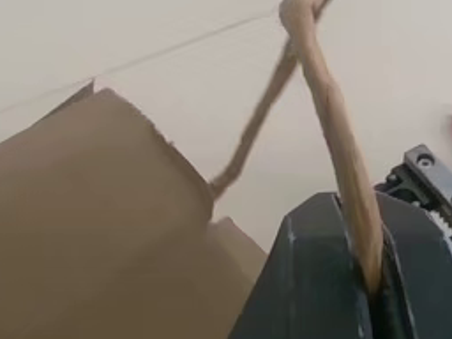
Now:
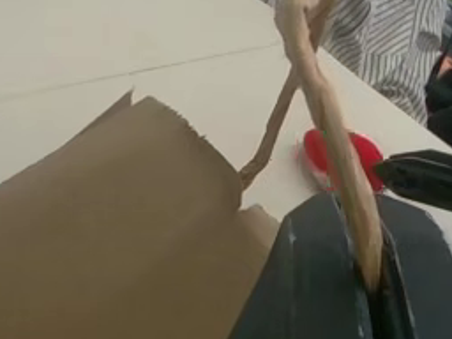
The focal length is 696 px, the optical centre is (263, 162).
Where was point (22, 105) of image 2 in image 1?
[88, 86]
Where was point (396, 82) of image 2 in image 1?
out of view
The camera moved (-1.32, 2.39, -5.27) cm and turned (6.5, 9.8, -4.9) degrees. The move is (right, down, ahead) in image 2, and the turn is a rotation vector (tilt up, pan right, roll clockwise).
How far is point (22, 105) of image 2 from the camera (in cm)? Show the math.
In image 1: (88, 86)
Lens distortion: small
With the camera's turn undone = (88, 86) rotated by (-6.5, -9.8, 4.9) degrees = (-39, 143)
Shift in x = -39 − 22 = -61 px
Pixels from centre = -39 − 263 = -302 px
Depth = (focal length × move right − pixels from centre × move ahead) / shift = (696 × (-1.32) − (-302) × (-5.27)) / (-61) = (-918.72 − 1591.54) / (-61) = -2510.26 / (-61) = 41.2 cm
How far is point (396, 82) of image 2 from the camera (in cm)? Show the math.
In image 1: out of view, so can't triangulate
Depth by eye ≈ 117.6 cm
